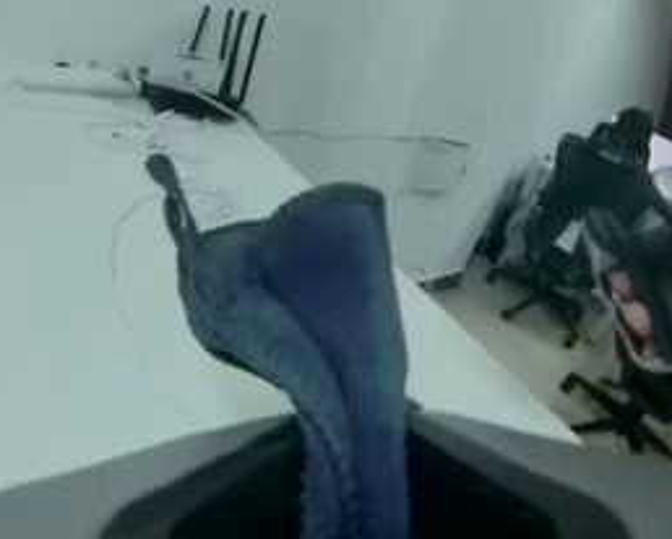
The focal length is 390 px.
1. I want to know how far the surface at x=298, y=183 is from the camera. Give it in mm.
601 mm
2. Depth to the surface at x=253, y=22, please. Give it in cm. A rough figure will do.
70 cm
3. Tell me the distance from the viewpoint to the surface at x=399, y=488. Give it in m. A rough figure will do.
0.10 m
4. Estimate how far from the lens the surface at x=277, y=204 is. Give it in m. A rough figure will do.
0.52 m
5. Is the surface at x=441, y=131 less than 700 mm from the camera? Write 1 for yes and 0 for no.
0
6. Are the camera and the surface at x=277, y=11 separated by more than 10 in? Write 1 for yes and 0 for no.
1
